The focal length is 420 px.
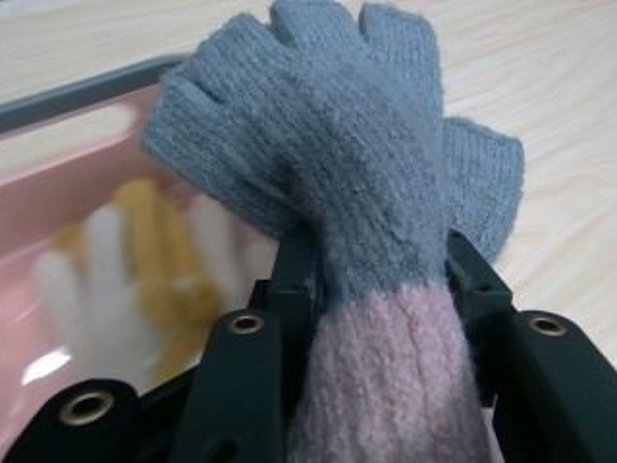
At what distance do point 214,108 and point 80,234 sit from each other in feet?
0.496

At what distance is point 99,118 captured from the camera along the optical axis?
11.26 inches

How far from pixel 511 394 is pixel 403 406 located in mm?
19

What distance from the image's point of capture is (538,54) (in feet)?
1.297

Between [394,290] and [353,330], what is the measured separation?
0.011 meters

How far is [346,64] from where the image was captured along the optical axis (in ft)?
0.345

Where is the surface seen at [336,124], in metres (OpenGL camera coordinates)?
(0.006, 0.024, -0.092)

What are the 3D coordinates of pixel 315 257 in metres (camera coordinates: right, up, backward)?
(0.002, -0.006, -0.089)

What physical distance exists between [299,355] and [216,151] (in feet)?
0.175

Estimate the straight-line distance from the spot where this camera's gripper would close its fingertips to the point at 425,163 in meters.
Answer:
0.032

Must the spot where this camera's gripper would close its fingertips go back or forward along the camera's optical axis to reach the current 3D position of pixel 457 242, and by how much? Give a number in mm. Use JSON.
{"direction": "back", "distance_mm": 21}

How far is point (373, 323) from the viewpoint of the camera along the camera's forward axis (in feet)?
0.242

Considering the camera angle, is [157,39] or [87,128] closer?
[87,128]

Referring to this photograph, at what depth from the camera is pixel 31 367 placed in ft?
0.695

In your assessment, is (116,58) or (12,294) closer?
(12,294)

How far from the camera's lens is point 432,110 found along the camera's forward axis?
11.1 centimetres

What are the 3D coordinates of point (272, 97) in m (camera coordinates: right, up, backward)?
(-0.008, 0.031, -0.098)

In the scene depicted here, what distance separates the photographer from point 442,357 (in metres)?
0.070

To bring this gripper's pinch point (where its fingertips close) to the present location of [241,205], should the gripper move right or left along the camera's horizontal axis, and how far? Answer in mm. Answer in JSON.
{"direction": "left", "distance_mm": 33}

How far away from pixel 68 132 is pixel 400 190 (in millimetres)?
263

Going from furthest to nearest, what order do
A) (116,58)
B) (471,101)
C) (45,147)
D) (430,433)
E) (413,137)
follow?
1. (471,101)
2. (116,58)
3. (45,147)
4. (413,137)
5. (430,433)

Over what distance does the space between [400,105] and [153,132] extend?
6.1 centimetres

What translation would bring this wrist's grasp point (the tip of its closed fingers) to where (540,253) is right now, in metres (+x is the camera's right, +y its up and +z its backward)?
(0.148, -0.008, -0.173)

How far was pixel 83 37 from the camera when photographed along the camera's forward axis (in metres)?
0.325

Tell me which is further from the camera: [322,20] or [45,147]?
[45,147]

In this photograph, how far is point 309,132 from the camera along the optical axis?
94 mm

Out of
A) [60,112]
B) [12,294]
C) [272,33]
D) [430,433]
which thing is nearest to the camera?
[430,433]
